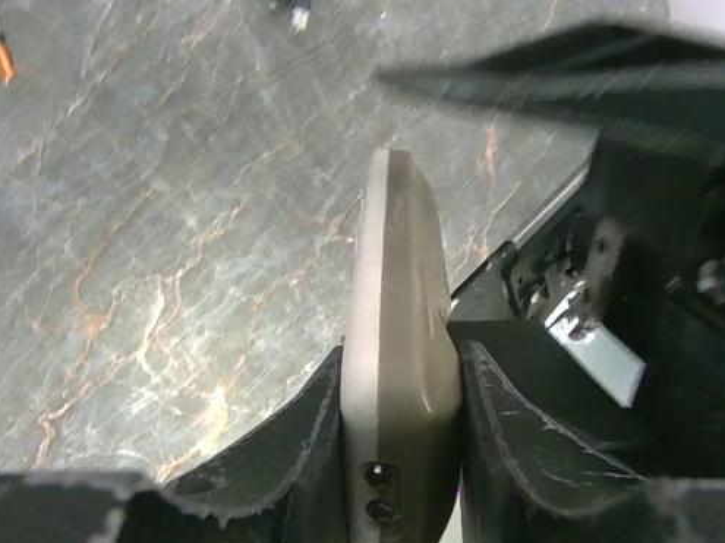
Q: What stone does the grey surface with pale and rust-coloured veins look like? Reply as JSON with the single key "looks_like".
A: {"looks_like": "marble"}
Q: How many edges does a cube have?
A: Twelve edges
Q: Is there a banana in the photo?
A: No, there's no banana.
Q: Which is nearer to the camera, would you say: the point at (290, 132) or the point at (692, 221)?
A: the point at (692, 221)
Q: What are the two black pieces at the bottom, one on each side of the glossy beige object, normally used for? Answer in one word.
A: Gripping
